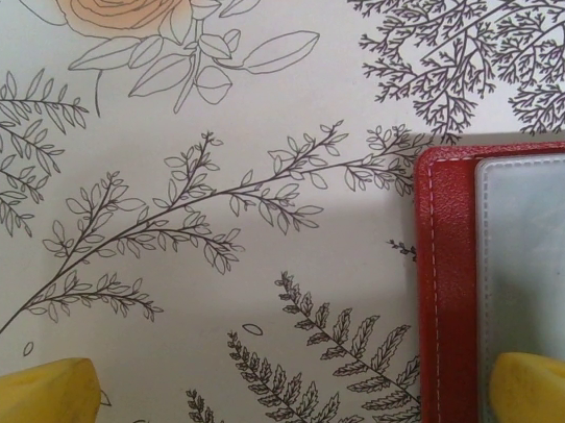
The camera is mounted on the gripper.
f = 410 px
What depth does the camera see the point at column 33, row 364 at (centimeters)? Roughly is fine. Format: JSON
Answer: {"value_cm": 10}
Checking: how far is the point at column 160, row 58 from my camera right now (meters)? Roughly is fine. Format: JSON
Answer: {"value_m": 0.11}
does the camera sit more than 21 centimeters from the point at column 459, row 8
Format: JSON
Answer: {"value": false}
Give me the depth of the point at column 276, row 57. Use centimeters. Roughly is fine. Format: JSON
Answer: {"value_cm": 10}
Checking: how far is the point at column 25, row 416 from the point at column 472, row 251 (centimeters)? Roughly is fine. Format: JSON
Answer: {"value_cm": 10}
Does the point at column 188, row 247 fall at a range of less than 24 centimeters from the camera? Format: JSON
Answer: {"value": true}
